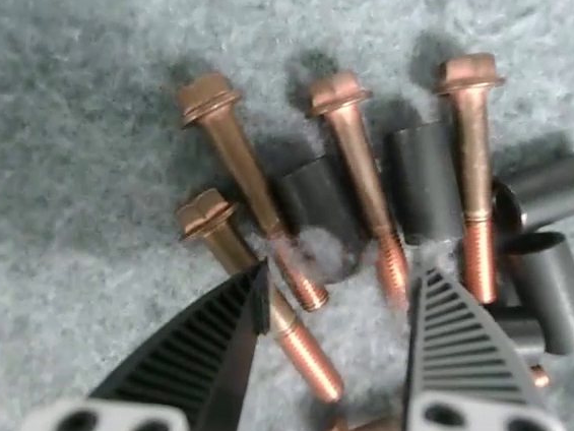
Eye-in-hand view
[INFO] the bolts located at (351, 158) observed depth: 131 mm
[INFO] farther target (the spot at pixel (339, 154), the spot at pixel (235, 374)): the spot at pixel (339, 154)
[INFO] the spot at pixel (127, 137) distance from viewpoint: 132 mm
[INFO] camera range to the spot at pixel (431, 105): 142 mm
